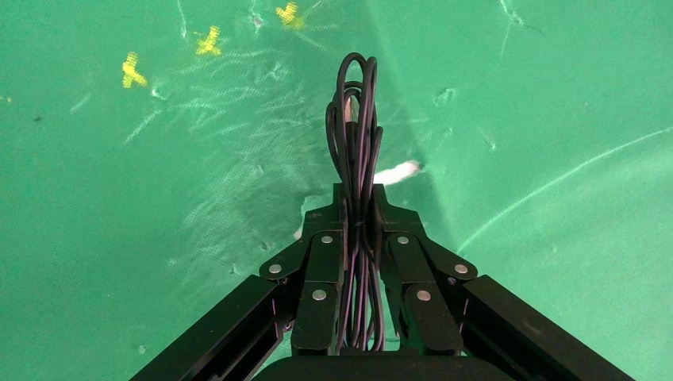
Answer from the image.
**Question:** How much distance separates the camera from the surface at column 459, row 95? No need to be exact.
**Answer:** 20 centimeters

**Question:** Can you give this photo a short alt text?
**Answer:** A black robot gripper holds a coiled cable above a scuffed green surface.

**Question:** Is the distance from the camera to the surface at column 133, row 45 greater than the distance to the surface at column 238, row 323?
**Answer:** yep

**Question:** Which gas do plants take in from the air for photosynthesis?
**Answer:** Carbon dioxide

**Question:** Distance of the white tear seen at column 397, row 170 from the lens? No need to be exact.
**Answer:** 20 centimeters

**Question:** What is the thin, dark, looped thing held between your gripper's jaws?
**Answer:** A bundled black cable

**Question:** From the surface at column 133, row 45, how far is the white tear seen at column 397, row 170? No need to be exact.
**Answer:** 16 centimeters

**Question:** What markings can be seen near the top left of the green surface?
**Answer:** There are three small yellow scribbled marks, some shaped like crosses.

